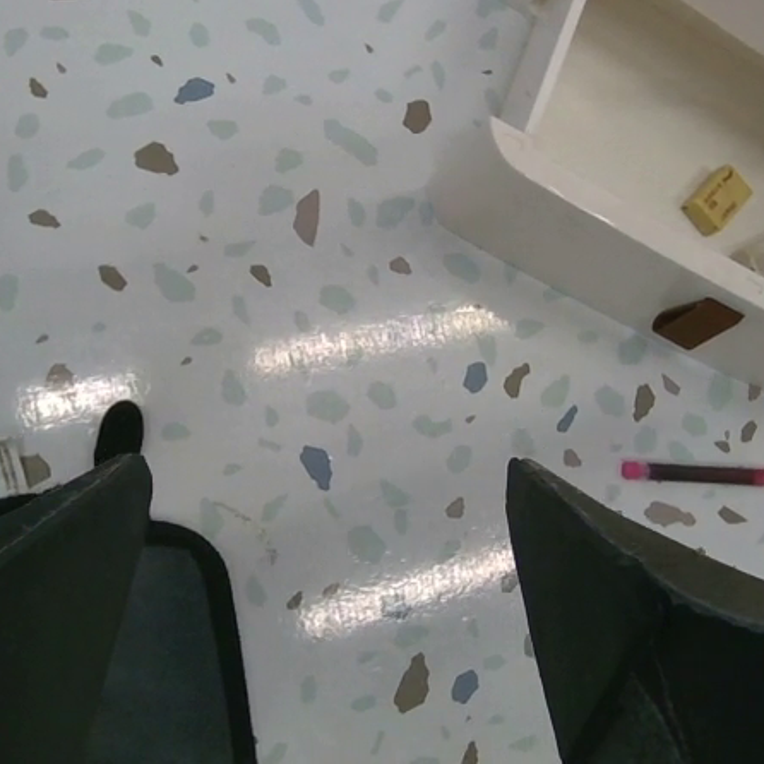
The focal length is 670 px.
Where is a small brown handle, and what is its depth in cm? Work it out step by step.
Pixel: (687, 326)
Endpoints: (664, 337), (724, 304)
Apparent span = √((724 - 664)² + (337 - 304)²) = 68 px
Real span ≈ 3.3 cm
Distance = focal length × real span / apparent span = 670 × 3.3 / 68 = 32.5 cm
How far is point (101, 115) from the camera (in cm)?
30.0
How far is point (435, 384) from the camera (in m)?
0.324
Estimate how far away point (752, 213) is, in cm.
37.1
